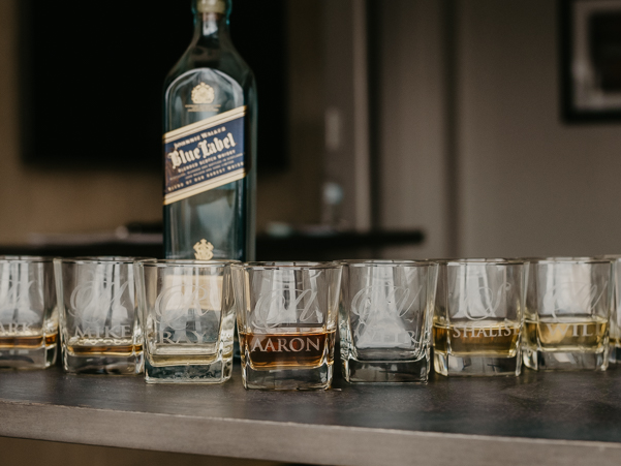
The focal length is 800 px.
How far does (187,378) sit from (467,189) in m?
3.74

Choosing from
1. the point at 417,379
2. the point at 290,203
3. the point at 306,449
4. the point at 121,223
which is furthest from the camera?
the point at 290,203

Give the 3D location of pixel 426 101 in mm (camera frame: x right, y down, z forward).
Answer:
(610, -692, 4247)

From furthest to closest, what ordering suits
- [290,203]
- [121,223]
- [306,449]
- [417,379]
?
[290,203] → [121,223] → [417,379] → [306,449]

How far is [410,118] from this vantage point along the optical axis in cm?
426

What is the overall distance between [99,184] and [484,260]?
209 cm

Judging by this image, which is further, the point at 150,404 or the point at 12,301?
the point at 12,301

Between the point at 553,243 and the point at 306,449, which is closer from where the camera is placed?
the point at 306,449

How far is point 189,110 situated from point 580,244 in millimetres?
3666

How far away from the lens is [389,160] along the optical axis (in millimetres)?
4333

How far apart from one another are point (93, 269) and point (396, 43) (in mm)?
3780

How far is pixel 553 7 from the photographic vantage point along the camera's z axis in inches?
162

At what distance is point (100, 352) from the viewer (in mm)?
697

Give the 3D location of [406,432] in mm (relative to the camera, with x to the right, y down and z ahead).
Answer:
(59, 122, 496)

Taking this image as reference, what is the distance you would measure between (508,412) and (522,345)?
0.60 feet

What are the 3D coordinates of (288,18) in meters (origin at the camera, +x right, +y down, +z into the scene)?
(-0.11, -1.05, 3.92)

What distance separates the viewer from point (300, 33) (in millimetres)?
4007

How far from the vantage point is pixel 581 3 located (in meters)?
4.11

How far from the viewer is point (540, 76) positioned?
415 cm

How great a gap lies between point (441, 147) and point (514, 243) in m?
0.63

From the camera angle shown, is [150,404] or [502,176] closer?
[150,404]

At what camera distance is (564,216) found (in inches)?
163

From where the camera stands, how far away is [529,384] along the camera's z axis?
0.65m
